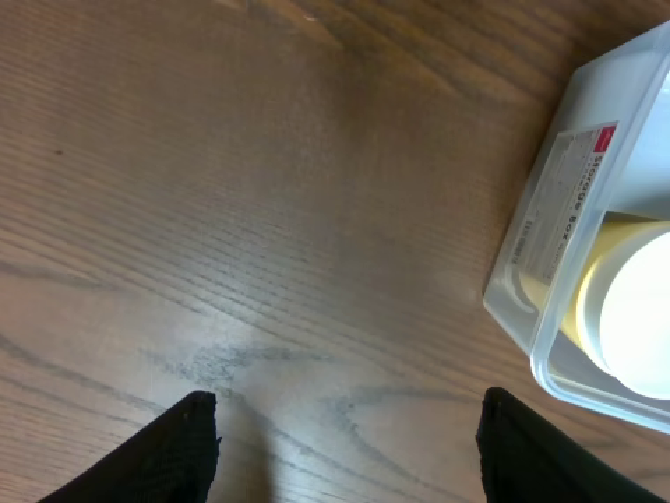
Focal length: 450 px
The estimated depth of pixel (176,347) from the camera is 29.1 centimetres.
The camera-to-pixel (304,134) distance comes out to 27.2 centimetres.
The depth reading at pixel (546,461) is 6.4 centimetres.
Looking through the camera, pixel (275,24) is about 25.9 centimetres away.
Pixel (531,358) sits 20.4 centimetres from the camera.
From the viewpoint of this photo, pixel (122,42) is 25.6 centimetres away.
